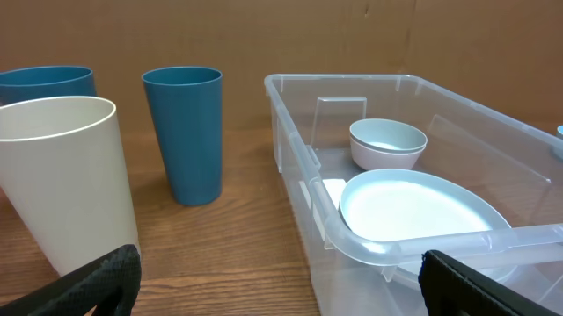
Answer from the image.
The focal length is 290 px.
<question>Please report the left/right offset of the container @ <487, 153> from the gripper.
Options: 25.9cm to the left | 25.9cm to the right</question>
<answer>25.9cm to the right</answer>
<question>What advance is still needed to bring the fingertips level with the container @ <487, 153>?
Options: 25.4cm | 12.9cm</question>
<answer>25.4cm</answer>
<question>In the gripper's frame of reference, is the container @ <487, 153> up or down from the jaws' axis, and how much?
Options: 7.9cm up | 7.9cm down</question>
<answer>7.9cm down</answer>
